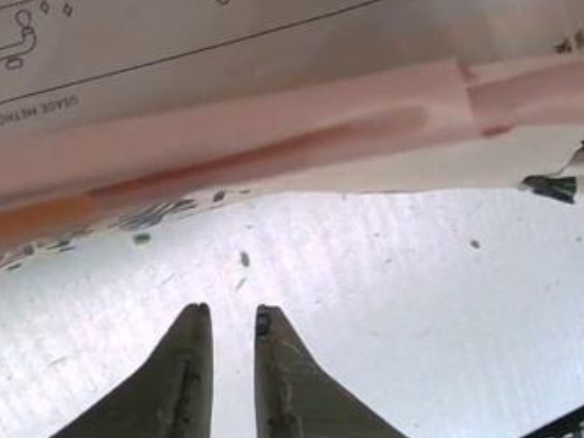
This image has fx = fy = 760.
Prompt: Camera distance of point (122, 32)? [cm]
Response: about 17.8 centimeters

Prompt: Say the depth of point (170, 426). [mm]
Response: about 86 millimeters

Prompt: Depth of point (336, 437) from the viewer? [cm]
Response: about 8.4 centimeters

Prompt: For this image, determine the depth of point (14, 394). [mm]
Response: about 192 millimeters

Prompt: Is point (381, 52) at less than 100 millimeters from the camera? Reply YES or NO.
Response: NO

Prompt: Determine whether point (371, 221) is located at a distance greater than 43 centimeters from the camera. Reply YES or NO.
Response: NO

